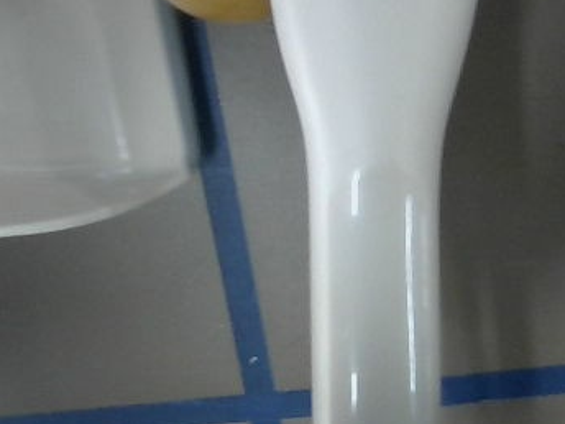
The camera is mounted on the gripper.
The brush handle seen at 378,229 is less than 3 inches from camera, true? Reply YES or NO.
NO
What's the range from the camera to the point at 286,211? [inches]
The point at 286,211 sits about 8.7 inches away.
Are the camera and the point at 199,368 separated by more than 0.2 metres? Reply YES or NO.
YES
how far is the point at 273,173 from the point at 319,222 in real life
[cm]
8.1 centimetres
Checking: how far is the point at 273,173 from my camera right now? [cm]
I'd estimate 22.0 centimetres.
